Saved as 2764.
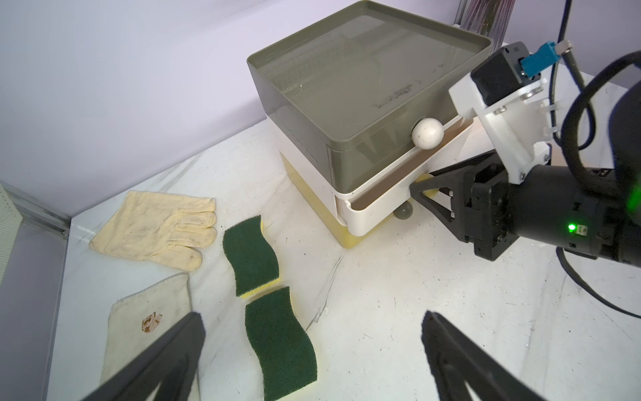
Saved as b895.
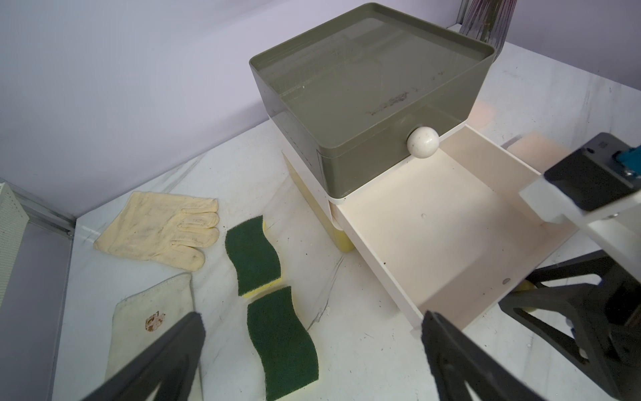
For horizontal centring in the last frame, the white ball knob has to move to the left.
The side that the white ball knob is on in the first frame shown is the right.
